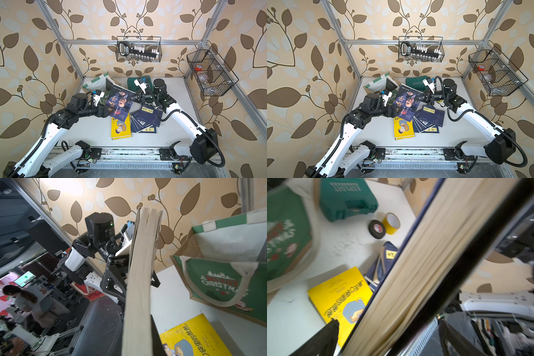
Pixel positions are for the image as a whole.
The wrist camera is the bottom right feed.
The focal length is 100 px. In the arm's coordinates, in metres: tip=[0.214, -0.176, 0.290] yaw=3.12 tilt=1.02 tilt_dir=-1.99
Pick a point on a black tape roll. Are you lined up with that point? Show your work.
Black tape roll: at (376, 228)
Spot straight below the gripper: (343, 321)
Error right in the image ~ 0.085 m
Error up in the image ~ 0.359 m
Image right, in the arm's axes = (cos(yaw), sin(yaw)) = (cos(3.12), sin(3.12)) = (-1.000, 0.022)
Image up, in the arm's axes = (-sin(yaw), cos(yaw)) = (-0.022, -1.000)
Move = error right * image right + error up * image up = 0.085 * (-1.000, 0.022) + 0.359 * (-0.022, -1.000) = (-0.093, -0.357) m
Target = tip + move = (0.214, -0.176) + (-0.093, -0.357) = (0.121, -0.533) m
Length of the move = sqrt((-0.093)**2 + (-0.357)**2) = 0.369 m
Lined up (within 0.02 m)? 0.369 >= 0.02, so no
